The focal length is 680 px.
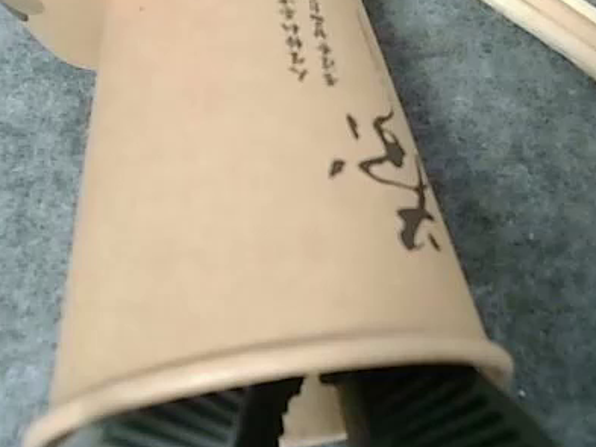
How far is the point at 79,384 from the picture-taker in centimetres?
9.1

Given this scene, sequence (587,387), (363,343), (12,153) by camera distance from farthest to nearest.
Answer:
1. (12,153)
2. (587,387)
3. (363,343)

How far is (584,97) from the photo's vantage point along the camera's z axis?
0.512 ft

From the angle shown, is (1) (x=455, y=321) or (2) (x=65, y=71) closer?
(1) (x=455, y=321)

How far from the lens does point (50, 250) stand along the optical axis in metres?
0.163

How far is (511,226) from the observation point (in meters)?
0.152

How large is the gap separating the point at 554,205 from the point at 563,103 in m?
0.025

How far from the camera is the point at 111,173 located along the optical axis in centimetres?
10.5

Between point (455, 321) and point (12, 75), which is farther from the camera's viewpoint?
point (12, 75)

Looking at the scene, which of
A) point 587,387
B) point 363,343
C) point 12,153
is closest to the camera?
point 363,343

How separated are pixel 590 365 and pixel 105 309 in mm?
102

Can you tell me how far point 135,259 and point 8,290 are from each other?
0.081m

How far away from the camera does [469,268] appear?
15.1 centimetres

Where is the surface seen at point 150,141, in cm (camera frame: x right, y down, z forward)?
(-2.1, -1.2, 10.2)

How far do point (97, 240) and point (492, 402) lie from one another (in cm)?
5.8

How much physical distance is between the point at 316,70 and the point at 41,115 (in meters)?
0.090

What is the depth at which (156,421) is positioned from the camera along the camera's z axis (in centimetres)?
8.7

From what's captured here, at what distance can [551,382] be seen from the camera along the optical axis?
0.143 metres

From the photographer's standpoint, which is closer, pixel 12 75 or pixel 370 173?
pixel 370 173

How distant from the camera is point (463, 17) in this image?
0.164 meters

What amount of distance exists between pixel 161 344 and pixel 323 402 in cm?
5.1

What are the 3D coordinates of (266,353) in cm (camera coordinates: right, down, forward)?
(-0.3, 1.5, 7.9)

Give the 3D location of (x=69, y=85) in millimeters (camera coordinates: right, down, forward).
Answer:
(-55, -34, 172)
